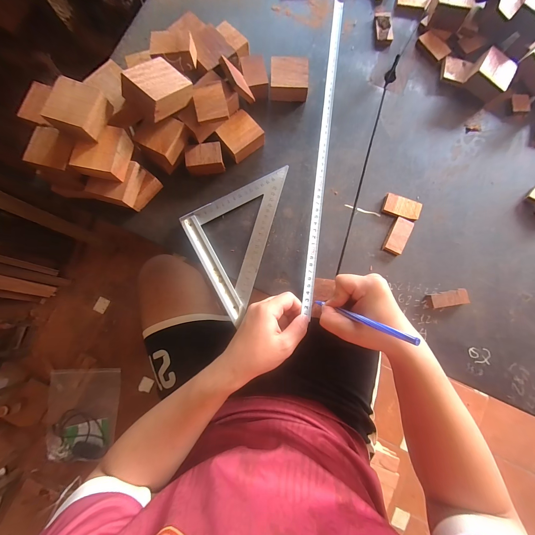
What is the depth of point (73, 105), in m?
0.281
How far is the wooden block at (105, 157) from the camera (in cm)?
31.7
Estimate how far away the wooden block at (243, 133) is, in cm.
38.3
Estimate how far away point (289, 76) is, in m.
0.384
